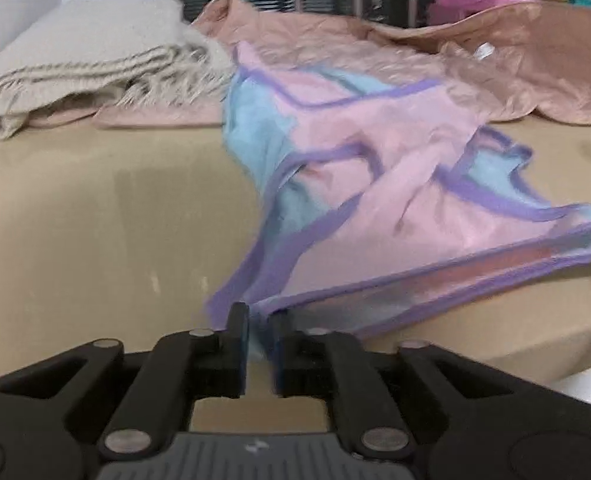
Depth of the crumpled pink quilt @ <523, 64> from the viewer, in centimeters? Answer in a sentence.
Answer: The estimated depth of the crumpled pink quilt @ <523, 64> from the camera is 60.6cm.
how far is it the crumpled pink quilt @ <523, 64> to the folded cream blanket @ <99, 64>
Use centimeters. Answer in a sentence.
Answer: As the crow flies, the crumpled pink quilt @ <523, 64> to the folded cream blanket @ <99, 64> is 62.8cm.
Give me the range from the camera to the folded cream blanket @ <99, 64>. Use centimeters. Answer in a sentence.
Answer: From where the picture was taken, the folded cream blanket @ <99, 64> is about 43.8cm away.
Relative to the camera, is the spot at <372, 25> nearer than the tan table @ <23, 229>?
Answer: no
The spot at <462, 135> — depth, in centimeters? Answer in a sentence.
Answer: From where the picture was taken, the spot at <462, 135> is about 34.4cm away.
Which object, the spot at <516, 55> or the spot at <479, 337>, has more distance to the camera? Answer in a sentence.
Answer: Of the spot at <516, 55> and the spot at <479, 337>, the one sitting further away is the spot at <516, 55>.
